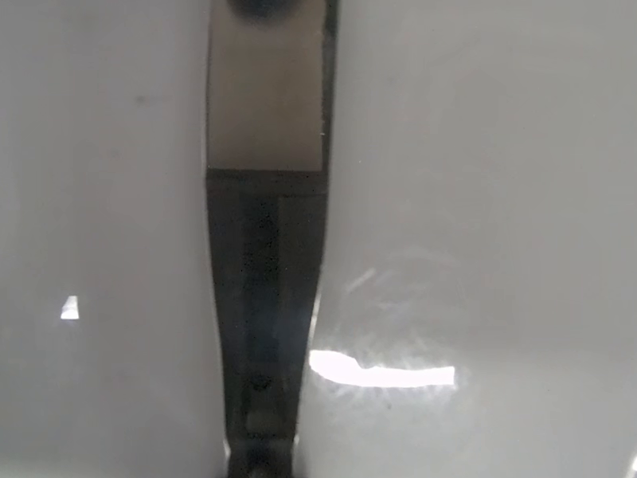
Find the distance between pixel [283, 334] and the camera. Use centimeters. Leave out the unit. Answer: 7.7
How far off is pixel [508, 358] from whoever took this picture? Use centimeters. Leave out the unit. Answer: 9.2
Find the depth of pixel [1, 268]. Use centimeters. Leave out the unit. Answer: 7.1
